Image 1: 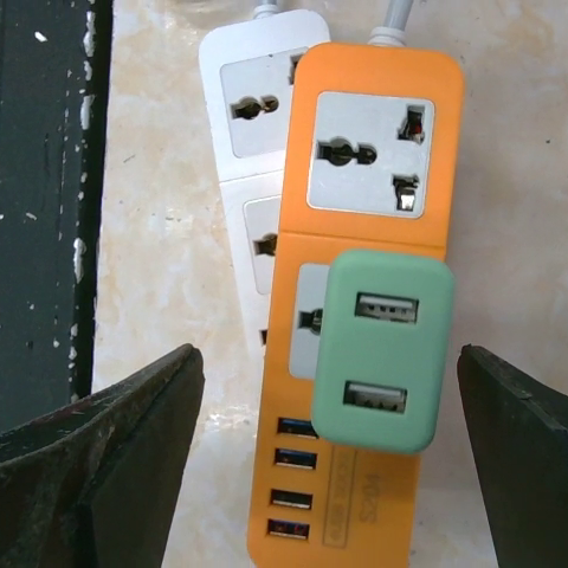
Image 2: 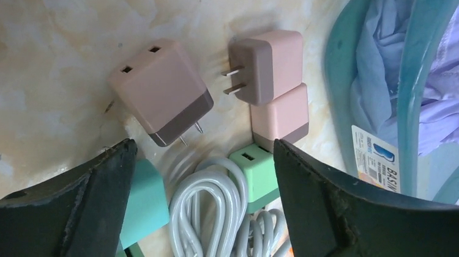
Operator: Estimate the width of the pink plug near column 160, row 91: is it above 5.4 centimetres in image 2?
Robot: no
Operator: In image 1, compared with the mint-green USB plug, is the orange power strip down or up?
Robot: up
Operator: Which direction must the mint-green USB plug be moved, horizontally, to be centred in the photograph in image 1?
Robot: left
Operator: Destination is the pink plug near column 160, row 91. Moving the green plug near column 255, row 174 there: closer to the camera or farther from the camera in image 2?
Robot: closer
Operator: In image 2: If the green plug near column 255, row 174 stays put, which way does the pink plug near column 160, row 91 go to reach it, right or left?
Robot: right
